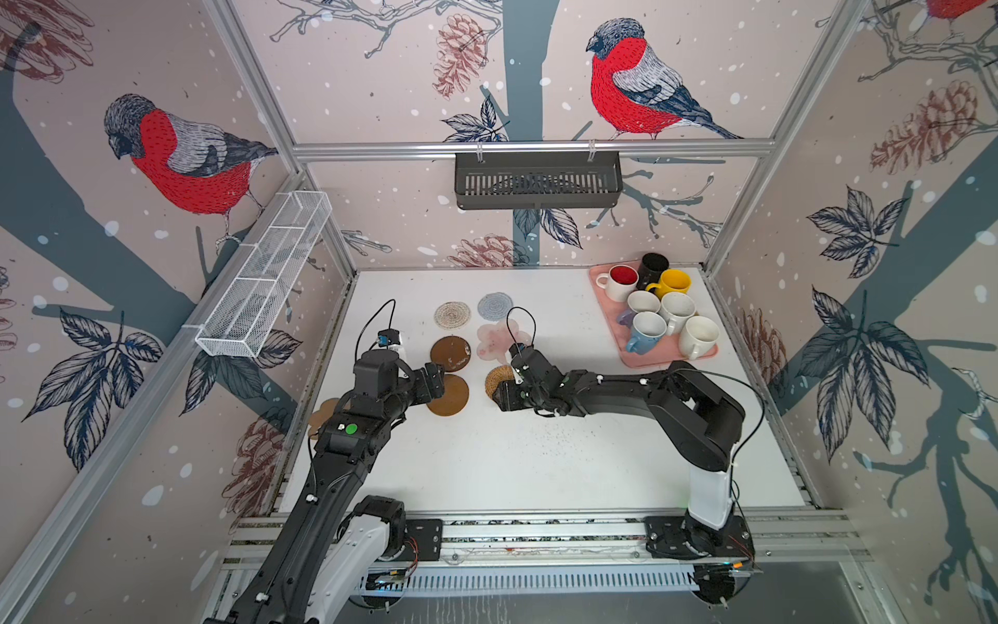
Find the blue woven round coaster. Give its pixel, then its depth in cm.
(494, 306), 112.6 cm
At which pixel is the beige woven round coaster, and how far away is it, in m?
(451, 314), 1.110 m
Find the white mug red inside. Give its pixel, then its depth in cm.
(620, 280), 111.4 cm
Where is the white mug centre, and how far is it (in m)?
(675, 307), 1.049 m
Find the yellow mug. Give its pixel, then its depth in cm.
(672, 280), 108.9 cm
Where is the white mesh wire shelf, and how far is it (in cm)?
(236, 325), 70.7 cm
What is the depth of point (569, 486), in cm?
82.4
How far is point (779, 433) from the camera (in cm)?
93.7
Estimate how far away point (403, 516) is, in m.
0.676
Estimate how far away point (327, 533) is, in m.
0.454
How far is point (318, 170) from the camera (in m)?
1.011
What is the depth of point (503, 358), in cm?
101.8
